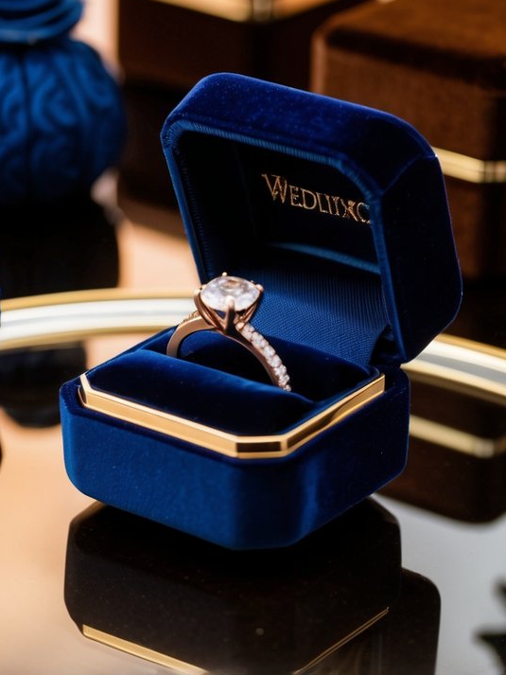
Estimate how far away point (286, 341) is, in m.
0.552
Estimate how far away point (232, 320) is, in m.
0.559
